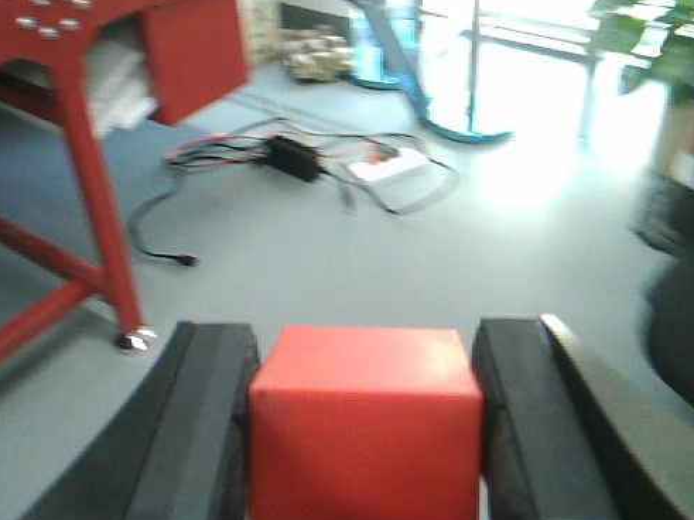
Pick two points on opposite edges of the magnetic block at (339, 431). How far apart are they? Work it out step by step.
Physical span ≈ 3.0 cm
Endpoints: (250, 431), (481, 431)
Span in the image = 481 − 250 = 231 px
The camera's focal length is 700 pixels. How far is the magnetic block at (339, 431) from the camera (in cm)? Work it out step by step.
Depth = focal length × physical span ÷ span in the image = 700 × 3.0 ÷ 231 = 9.1 cm
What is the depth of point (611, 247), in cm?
173.2
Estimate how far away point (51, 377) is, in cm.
140.8
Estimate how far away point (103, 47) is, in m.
1.292
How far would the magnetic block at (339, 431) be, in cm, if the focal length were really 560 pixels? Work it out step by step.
Depth = focal length × physical span ÷ span in the image = 560 × 3.0 ÷ 231 = 7.3 cm
